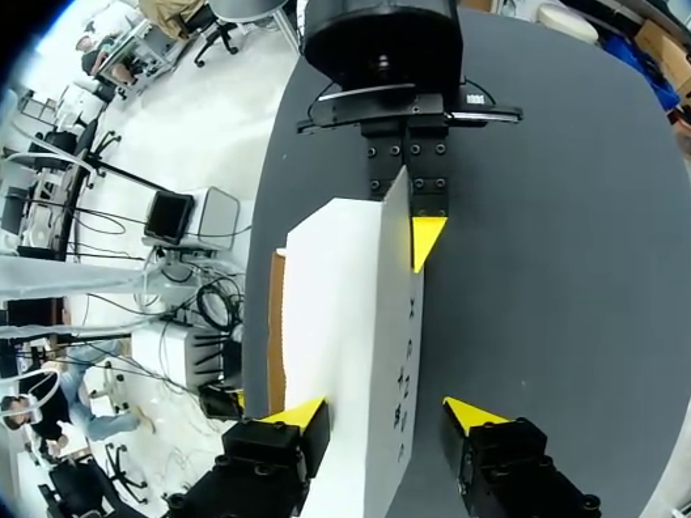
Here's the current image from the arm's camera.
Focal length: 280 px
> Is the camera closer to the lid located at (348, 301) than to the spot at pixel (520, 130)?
Yep
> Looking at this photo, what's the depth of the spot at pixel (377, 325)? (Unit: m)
Approx. 0.11 m
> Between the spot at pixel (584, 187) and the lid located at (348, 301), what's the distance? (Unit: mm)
Approx. 327 mm
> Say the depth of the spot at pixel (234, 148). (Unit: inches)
Approx. 53 in
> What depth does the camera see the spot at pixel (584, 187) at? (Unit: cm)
Approx. 23 cm
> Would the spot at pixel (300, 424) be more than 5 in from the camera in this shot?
Nope
